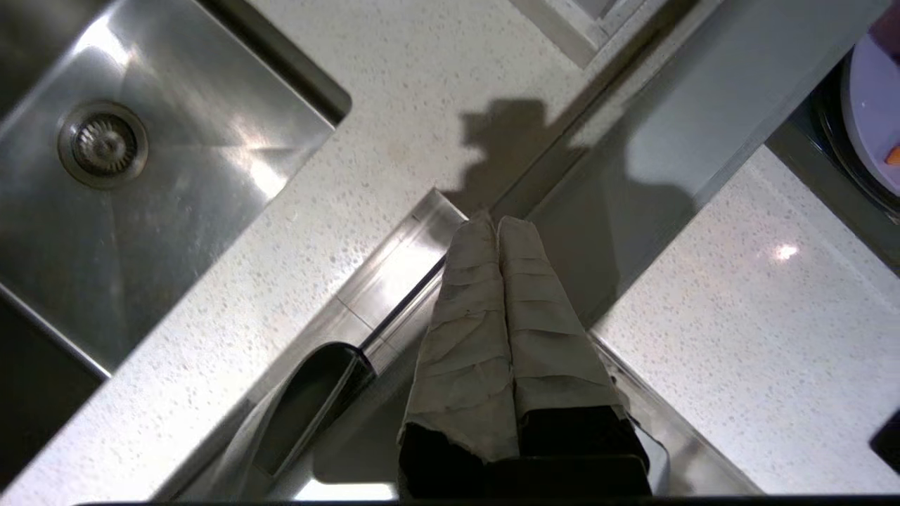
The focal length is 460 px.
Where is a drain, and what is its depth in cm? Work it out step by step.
Position in the image: (101, 143)
Opposite edges: (102, 101), (102, 188)
Span in the image = 188 - 101 = 87 px
True span ≈ 8.4 cm
Distance = focal length × true span / span in the image = 460 × 8.4 / 87 = 44.4 cm
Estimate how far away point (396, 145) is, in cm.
41.8
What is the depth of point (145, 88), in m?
0.436
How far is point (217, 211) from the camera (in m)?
0.451
